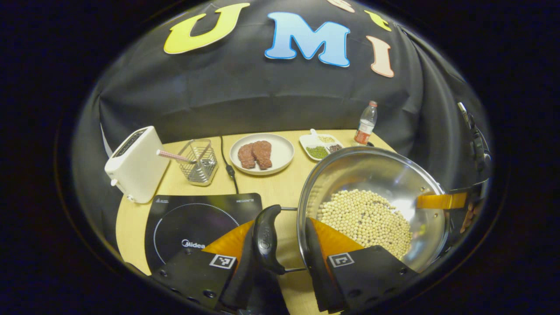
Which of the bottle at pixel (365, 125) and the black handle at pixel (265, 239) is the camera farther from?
bottle
